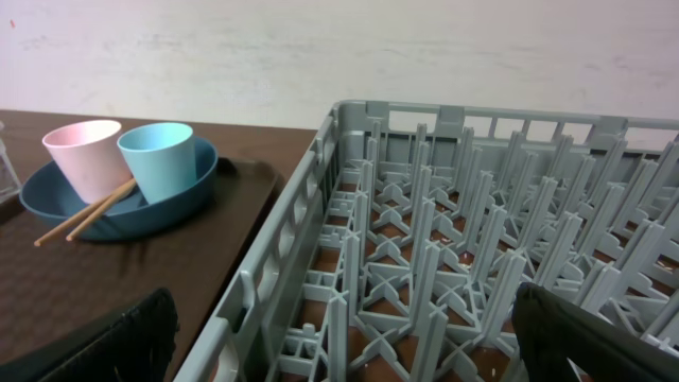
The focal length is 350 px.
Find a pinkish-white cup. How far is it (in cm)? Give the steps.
Pixel: (81, 144)
Opposite edges: (64, 173), (118, 137)
Size in pixels = √((118 − 64)² + (173 − 137)²) = 65 px
Actual size ≈ 7.0 cm
Distance from the camera = focal length × actual size ÷ size in pixels = 350 × 7.0 ÷ 65 = 37.7 cm
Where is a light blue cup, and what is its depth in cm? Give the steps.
Pixel: (159, 160)
Opposite edges: (132, 172), (193, 142)
Size in pixels = √((193 − 132)² + (172 − 142)²) = 68 px
Actual size ≈ 7.0 cm
Distance from the camera = focal length × actual size ÷ size in pixels = 350 × 7.0 ÷ 68 = 36.0 cm
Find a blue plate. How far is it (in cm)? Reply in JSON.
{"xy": [135, 218], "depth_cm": 33.3}
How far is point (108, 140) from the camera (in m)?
0.37
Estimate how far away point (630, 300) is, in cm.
27.5
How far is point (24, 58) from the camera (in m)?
0.65
